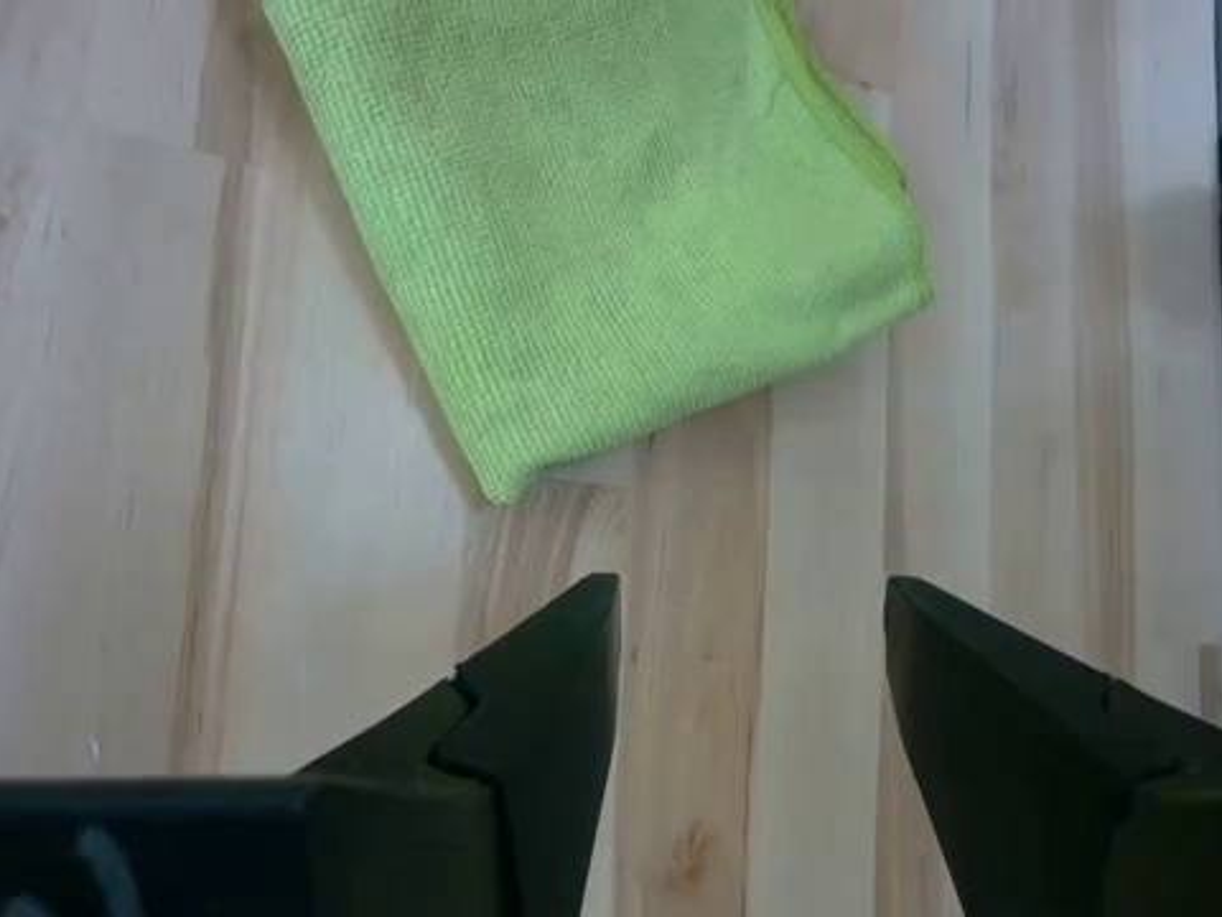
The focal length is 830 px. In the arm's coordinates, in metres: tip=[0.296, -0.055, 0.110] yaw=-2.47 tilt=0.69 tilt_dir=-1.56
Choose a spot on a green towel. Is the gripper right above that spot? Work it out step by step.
Green towel: at (625, 179)
Spot straight below the gripper: (525, 611)
Error right in the picture ≈ 0.019 m
Error up in the picture ≈ 0.114 m
Picture right, in the arm's axes = (cos(yaw), sin(yaw)) = (cos(-2.47), sin(-2.47)) = (-0.783, -0.622)
Picture up, in the arm's axes = (-sin(yaw), cos(yaw)) = (0.622, -0.783)
Move = error right × picture right + error up × picture up = 0.019 × (-0.783, -0.622) + 0.114 × (0.622, -0.783) = (0.056, -0.101) m
Goal = tip + move = (0.296, -0.055) + (0.056, -0.101) = (0.352, -0.156) m
Length of the move = √(0.056² + (-0.101)²) = 0.115 m
Lined up (within 0.02 m)? 0.115 ≥ 0.02, so no
